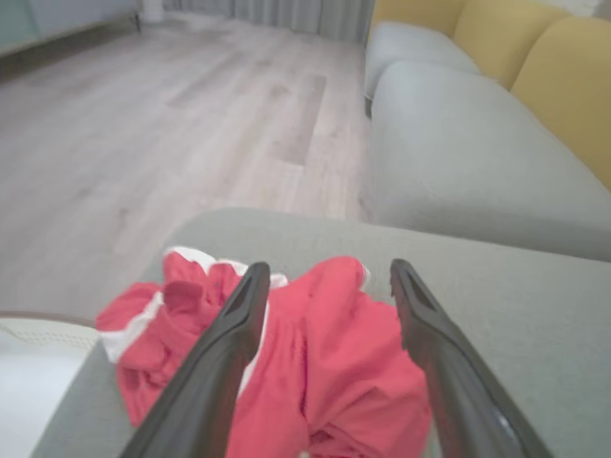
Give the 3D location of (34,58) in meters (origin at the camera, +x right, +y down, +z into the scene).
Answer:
(-1.591, -1.004, 1.886)

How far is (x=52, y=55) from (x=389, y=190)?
2.30 m

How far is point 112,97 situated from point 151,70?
45.8 centimetres

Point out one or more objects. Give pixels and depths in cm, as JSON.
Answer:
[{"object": "wood floor", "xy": [113, 139], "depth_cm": 129.4}, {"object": "garment", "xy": [330, 368], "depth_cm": 21.1}]

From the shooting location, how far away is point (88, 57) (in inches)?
77.92

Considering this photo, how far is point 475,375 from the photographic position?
0.06 metres

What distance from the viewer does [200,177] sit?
1.17m

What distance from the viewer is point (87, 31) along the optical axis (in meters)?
2.40

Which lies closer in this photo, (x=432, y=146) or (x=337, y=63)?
(x=432, y=146)

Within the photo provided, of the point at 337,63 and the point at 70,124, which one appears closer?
the point at 70,124

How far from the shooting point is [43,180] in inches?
41.77

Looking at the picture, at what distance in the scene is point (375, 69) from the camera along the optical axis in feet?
5.34

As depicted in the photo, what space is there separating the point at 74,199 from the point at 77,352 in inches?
24.55

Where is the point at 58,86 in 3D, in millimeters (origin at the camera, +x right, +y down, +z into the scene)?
(-1233, -713, 1620)

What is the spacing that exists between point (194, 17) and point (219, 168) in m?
2.80

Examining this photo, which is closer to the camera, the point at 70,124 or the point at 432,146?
the point at 432,146

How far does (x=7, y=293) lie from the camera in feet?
2.45

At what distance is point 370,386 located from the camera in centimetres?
20.2
